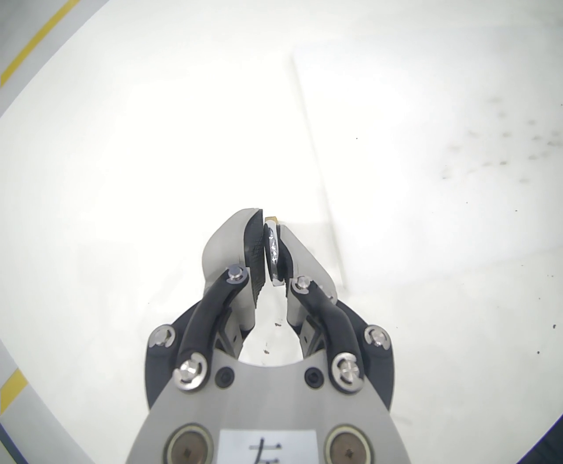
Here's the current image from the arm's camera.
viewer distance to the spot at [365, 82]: 16.0 centimetres
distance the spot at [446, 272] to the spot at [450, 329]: 4.6 centimetres
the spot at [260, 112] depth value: 16.5 centimetres
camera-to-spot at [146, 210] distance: 17.1 centimetres
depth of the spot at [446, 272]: 15.6 centimetres
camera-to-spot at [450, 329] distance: 15.6 centimetres
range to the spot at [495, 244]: 15.3 centimetres
